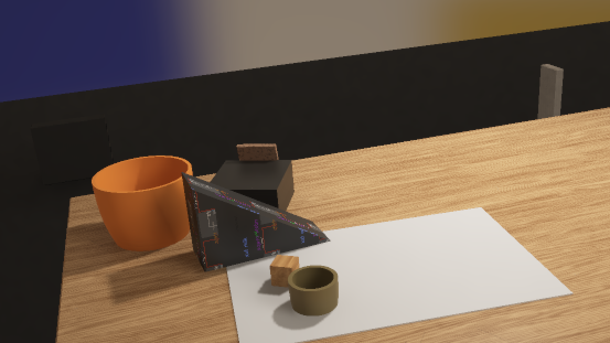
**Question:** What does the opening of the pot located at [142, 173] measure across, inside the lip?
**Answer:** 11.0 centimeters

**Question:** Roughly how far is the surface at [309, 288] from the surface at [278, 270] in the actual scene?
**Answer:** 3.7 centimeters

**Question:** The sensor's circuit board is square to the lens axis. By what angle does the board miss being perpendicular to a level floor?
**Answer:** 22 deg

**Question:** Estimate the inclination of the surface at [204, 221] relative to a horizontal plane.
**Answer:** 90 deg

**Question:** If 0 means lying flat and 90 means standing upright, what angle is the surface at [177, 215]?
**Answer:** 81 deg

